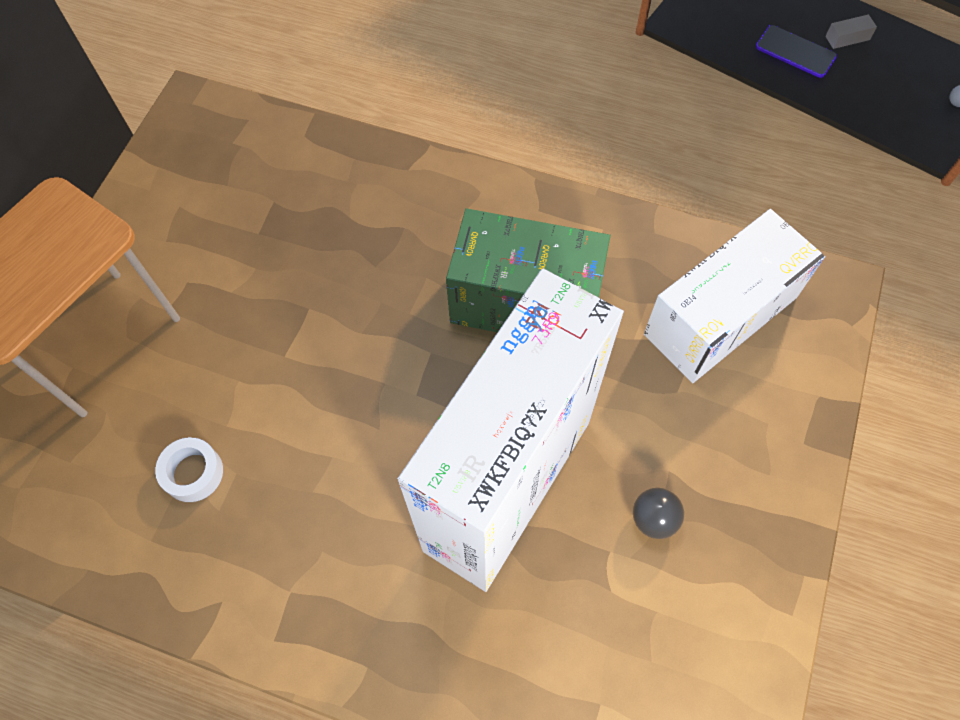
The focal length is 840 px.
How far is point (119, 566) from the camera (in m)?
0.67
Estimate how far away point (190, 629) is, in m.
0.65
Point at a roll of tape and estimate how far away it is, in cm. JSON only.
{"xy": [178, 455], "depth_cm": 69.5}
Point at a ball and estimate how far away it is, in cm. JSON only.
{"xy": [658, 513], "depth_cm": 64.3}
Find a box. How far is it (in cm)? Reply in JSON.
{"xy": [513, 262], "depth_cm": 68.7}
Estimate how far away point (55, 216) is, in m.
0.65
